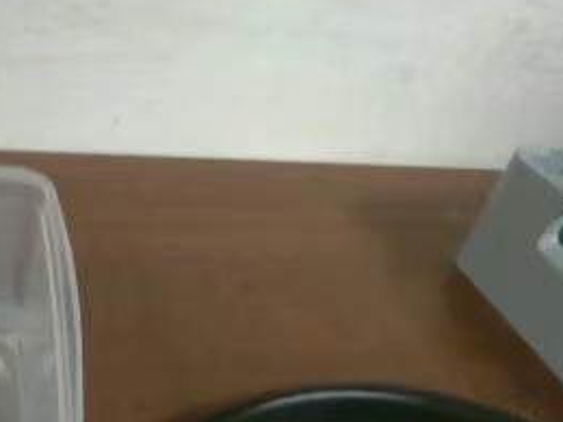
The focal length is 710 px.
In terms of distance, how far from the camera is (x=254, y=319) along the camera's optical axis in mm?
461

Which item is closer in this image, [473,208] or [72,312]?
[72,312]

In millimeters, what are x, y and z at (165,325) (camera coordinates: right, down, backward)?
(-73, 71, -431)

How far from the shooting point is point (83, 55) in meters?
0.550

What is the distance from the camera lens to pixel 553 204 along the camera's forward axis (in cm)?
52.0

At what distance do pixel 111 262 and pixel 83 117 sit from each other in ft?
0.543

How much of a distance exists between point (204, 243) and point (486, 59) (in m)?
0.351

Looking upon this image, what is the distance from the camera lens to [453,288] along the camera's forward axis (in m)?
0.552

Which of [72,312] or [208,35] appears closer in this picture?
[72,312]

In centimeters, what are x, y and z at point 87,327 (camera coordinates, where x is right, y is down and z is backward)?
(-11.7, 7.0, -41.0)

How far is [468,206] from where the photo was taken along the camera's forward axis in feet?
2.234

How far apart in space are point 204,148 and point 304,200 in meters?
0.104

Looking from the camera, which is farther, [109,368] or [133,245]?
[133,245]

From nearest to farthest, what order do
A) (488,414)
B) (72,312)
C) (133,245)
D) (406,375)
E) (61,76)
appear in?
(72,312) → (488,414) → (406,375) → (133,245) → (61,76)

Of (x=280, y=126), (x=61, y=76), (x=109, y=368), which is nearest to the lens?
(x=109, y=368)

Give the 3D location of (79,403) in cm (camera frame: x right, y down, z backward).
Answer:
(-6.9, 6.6, -23.0)

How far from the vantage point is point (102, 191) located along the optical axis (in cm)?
54.6

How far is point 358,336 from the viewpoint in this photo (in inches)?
18.66

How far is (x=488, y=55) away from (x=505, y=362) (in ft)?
1.082

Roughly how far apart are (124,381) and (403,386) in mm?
171

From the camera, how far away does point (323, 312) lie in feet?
1.592

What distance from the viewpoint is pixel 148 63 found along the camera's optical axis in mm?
576
